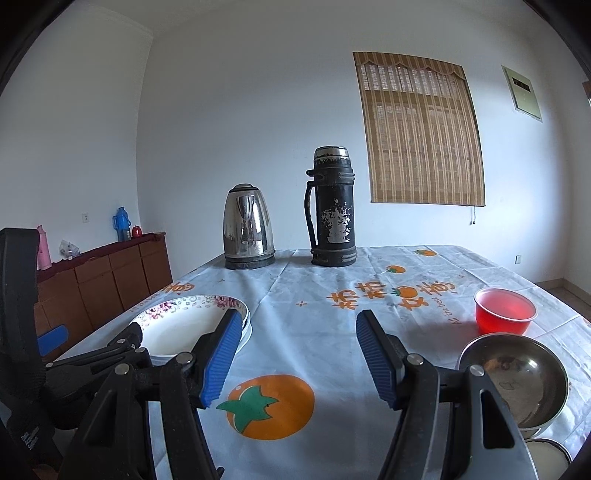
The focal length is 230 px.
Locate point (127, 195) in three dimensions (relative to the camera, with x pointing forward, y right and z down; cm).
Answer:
(207.1, -201.0, -69.0)

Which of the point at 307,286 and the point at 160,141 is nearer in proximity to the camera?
the point at 307,286

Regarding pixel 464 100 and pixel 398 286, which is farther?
pixel 464 100

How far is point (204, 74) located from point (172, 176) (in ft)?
3.994

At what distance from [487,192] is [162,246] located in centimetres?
342.5

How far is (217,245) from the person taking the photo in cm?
214.8

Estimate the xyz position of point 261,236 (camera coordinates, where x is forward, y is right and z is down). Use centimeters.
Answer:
(67.3, -10.9, -5.3)

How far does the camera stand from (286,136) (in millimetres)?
1775

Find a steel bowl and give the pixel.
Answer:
(517, 376)

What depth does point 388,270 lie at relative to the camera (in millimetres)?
560

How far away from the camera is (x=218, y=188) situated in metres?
1.997

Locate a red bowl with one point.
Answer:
(504, 310)

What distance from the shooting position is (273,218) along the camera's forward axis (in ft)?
6.456

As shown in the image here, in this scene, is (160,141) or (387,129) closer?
(387,129)

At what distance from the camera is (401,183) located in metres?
1.746

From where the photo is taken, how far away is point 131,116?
6.131 feet

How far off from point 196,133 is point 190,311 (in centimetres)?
221.0

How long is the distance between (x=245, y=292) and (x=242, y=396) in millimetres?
292

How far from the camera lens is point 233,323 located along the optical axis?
0.353 ft
